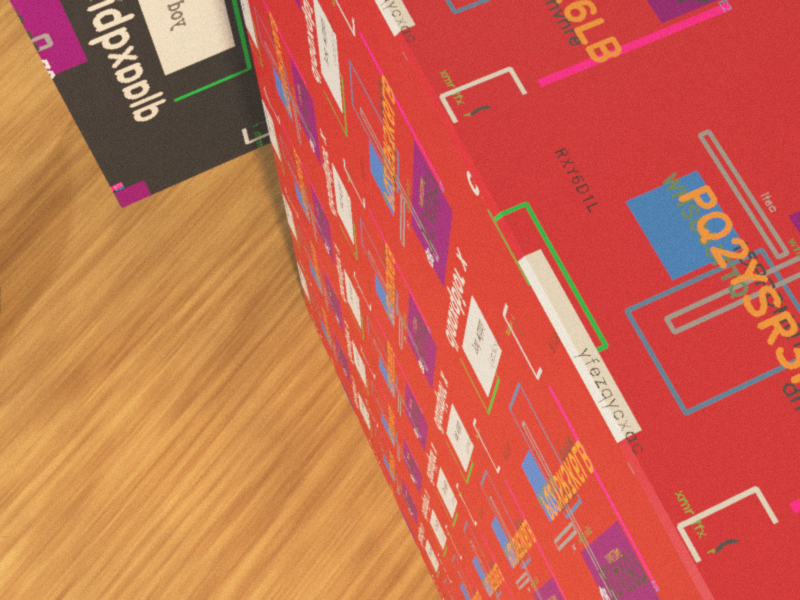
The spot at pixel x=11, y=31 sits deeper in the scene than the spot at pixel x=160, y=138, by 6 cm.
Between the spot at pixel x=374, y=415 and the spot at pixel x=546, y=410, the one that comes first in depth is the spot at pixel x=546, y=410.
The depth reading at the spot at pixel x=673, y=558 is 11 cm.
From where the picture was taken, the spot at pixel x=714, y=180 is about 13 cm away.
